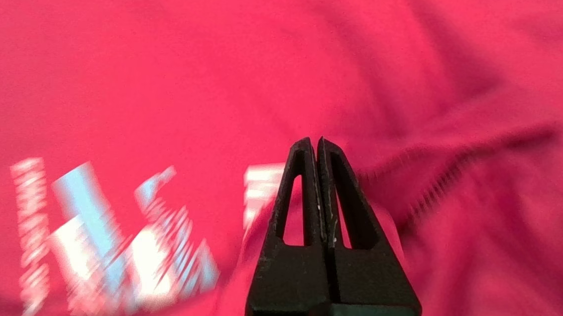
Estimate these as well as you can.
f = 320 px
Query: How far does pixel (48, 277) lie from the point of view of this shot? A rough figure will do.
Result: I'd say 21cm.
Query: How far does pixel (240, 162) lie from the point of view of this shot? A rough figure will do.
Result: I'd say 18cm.
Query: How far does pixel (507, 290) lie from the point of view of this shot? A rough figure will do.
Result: I'd say 13cm.
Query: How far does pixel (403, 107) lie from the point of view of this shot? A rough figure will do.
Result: I'd say 16cm.
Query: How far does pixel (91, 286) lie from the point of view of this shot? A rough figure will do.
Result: I'd say 20cm.
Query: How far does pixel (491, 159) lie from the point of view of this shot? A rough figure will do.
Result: I'd say 14cm.
